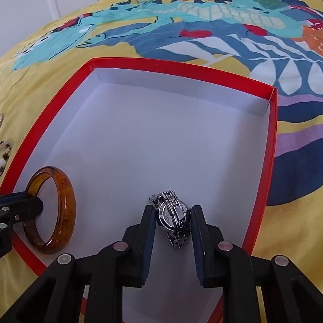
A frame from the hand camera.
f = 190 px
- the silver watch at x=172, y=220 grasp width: 22 mm
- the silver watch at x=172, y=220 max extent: 36 mm
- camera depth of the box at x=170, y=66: 167 mm
